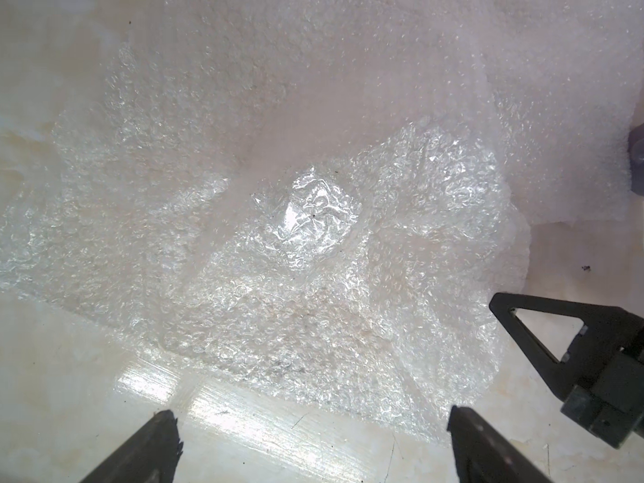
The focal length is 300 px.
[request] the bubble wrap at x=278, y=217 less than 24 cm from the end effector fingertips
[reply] Yes.
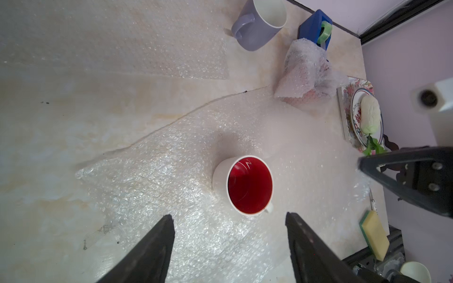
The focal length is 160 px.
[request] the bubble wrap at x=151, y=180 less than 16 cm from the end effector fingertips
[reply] No.
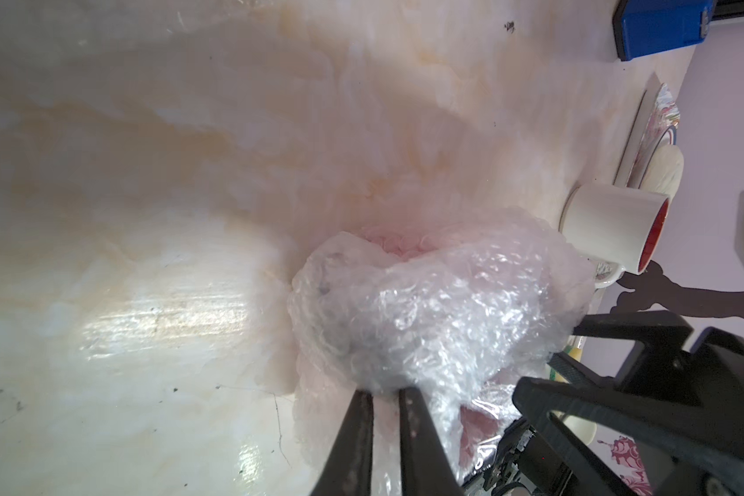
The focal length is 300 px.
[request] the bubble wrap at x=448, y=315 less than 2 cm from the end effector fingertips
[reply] No.
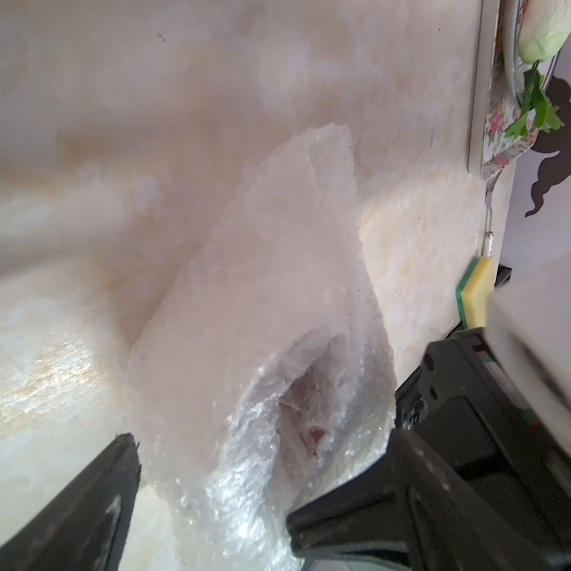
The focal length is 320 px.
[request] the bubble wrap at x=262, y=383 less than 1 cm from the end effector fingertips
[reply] No.
